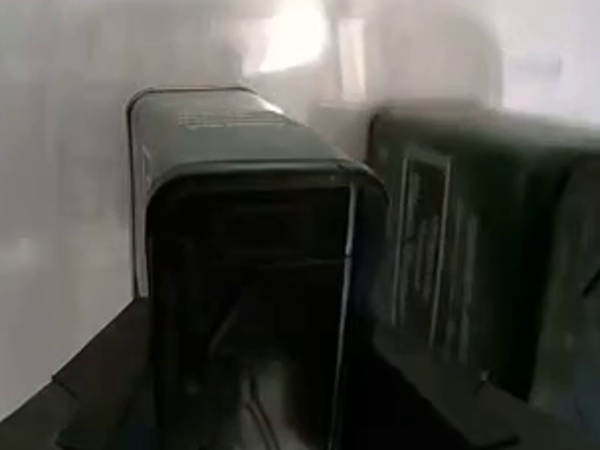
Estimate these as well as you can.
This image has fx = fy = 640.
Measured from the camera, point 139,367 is 79 mm away.
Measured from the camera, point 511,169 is 119 mm away.
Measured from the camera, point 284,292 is 88 mm away.
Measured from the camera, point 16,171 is 165 mm away.
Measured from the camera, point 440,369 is 83 mm away.
